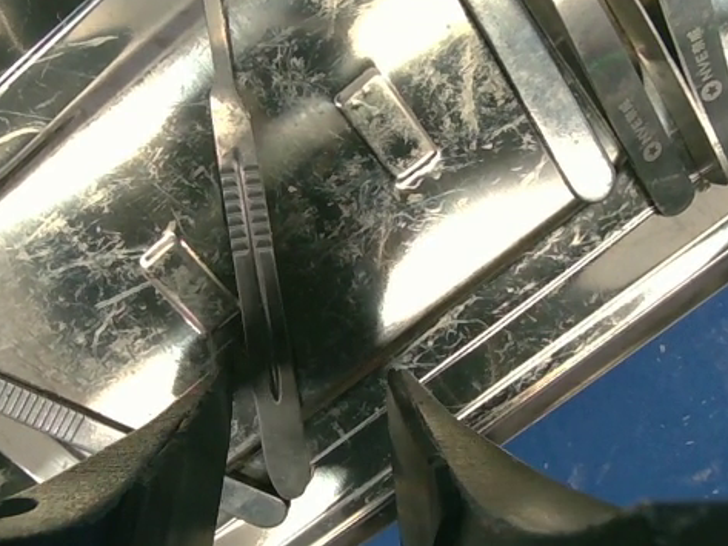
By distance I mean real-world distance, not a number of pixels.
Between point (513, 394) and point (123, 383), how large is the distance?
0.102m

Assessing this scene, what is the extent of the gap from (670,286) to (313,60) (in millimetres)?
108

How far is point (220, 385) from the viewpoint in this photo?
0.129 meters

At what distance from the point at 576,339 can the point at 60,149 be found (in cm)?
13.5

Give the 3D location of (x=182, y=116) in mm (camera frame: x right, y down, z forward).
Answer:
(-40, -35, 132)

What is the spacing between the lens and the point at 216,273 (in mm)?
144

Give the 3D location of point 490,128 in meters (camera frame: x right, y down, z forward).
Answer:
(0.029, -0.034, 0.141)

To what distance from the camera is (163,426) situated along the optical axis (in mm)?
102

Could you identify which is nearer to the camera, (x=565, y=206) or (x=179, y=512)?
(x=179, y=512)

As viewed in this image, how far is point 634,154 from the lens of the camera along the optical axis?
0.146 meters

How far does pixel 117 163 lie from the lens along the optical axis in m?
0.134

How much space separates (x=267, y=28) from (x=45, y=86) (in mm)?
49

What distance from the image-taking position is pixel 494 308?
15.6 cm

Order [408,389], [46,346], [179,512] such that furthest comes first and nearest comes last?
[46,346] → [408,389] → [179,512]

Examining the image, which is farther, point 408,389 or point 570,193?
point 570,193

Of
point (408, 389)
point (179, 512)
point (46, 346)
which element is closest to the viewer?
point (179, 512)

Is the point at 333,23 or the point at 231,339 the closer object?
the point at 333,23

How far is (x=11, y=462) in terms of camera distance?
0.501ft

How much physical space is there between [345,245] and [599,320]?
7.1 cm

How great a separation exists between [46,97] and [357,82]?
0.068m

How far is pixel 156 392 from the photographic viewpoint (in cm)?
15.2

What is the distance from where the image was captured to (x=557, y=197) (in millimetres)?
149

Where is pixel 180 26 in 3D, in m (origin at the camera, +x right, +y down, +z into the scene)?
(-0.039, -0.053, 0.126)
